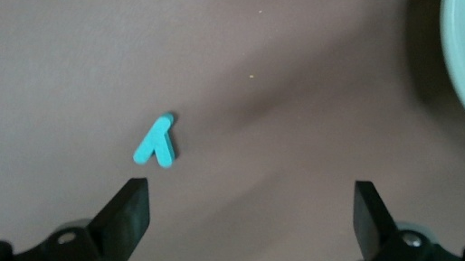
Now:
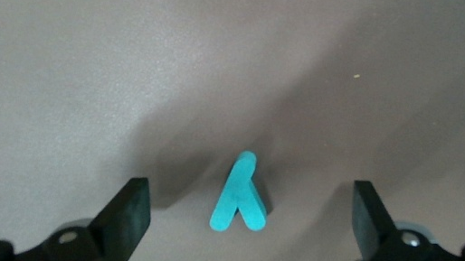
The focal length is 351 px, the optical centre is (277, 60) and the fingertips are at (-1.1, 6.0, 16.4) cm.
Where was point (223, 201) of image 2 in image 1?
[145, 143]
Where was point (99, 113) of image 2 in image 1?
[67, 68]
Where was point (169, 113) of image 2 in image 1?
[117, 78]
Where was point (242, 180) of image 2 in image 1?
[160, 132]
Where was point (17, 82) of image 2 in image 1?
[10, 35]
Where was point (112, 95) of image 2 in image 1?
[78, 58]
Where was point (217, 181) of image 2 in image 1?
[143, 129]
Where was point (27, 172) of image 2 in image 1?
[7, 101]
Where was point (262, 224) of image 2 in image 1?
[170, 164]
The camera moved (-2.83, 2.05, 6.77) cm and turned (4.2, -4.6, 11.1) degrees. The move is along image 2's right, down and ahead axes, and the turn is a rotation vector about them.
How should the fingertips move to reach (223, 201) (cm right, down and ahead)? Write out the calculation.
Match in image 1: (145, 143)
Lens distortion: small
Without the rotation = (145, 143) rotated by (-4.2, 4.6, -11.1) degrees = (194, 189)
Shift in x = 194 − 223 = -29 px
Pixels from centre = 194 − 277 = -83 px
Depth = (focal length × move right − pixels from centre × move ahead) / shift = (351 × (-2.83) − (-83) × 6.77) / (-29) = (-993.33 − (-561.91)) / (-29) = -431.42 / (-29) = 14.9 cm
Right of the camera = (x − centre x) × depth / focal length = (223 − 277) × 14.9 / 351 = -2.3 cm
Down from the camera = (y − centre y) × depth / focal length = (201 − 60) × 14.9 / 351 = 6.0 cm
From the fingertips = (right, down, depth) − fingertips = (-2.3, 6.0, 14.9) − (-1.1, 6.0, 16.4) = (-1.2, 0.0, -1.5) cm
Between the fingers? yes
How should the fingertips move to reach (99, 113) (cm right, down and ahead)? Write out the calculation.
Match in image 1: (67, 68)
Lens distortion: small
Without the rotation = (67, 68) rotated by (-4.2, 4.6, -11.1) degrees = (110, 129)
Shift in y = 129 − 113 = 16 px
Pixels from centre = 129 − 60 = 69 px
Depth = (focal length × move down − pixels from centre × move ahead) / shift = (351 × 2.05 − 69 × 6.77) / 16 = (719.55 − 467.13) / 16 = 252.42 / 16 = 15.8 cm
Right of the camera = (x − centre x) × depth / focal length = (99 − 277) × 15.8 / 351 = -8.0 cm
Down from the camera = (y − centre y) × depth / focal length = (113 − 60) × 15.8 / 351 = 2.4 cm
From the fingertips = (right, down, depth) − fingertips = (-8.0, 2.4, 15.8) − (-1.1, 6.0, 16.4) = (-6.9, -3.6, -0.6) cm
Between the fingers? no
